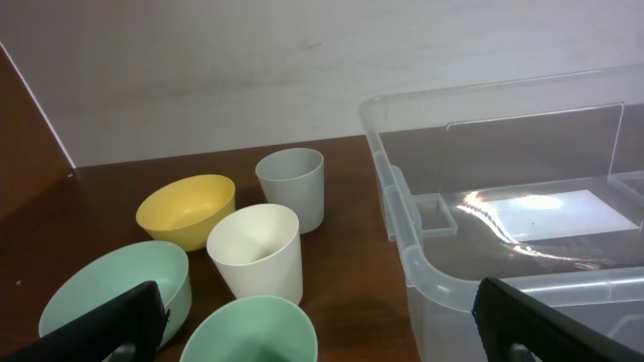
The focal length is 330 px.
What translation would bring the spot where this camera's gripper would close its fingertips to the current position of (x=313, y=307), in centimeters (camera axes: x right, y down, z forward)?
(-0.8, 8.0, 20.1)

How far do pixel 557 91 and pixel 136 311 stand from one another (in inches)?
15.92

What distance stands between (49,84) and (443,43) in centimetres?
69.8

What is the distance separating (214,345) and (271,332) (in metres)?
0.04

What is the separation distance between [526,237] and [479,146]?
0.356 ft

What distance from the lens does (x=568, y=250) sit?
309mm

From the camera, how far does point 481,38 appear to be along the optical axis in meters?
0.54

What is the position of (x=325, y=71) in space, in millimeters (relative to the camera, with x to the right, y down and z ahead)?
(4, -191, 566)

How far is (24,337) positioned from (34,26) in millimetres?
508

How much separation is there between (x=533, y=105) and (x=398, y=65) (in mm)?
265

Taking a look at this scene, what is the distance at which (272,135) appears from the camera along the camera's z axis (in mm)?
625

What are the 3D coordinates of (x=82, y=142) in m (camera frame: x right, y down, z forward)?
(-0.476, -0.078, 0.637)

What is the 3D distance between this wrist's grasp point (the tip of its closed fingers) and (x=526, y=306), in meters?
0.05

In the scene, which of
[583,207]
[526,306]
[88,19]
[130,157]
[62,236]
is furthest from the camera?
[130,157]

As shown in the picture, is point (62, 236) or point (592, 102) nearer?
point (592, 102)

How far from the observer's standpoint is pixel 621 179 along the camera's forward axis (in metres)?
0.39

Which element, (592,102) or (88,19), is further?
(88,19)

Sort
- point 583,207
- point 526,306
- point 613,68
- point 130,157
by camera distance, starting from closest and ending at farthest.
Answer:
1. point 526,306
2. point 613,68
3. point 583,207
4. point 130,157

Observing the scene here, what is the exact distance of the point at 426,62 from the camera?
1.826ft

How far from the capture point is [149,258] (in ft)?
1.09

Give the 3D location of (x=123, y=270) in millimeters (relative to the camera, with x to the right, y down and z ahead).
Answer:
(-204, 91, 331)

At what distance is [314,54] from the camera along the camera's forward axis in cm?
55.3

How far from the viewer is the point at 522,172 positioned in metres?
0.39

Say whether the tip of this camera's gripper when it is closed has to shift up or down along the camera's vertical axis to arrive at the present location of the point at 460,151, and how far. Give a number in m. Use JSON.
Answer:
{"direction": "up", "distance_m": 0.068}

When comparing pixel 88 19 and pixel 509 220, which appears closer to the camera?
pixel 509 220

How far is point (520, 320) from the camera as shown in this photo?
0.07 metres

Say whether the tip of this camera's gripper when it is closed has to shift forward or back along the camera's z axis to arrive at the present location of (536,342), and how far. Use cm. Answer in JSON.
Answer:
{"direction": "back", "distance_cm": 2.6}
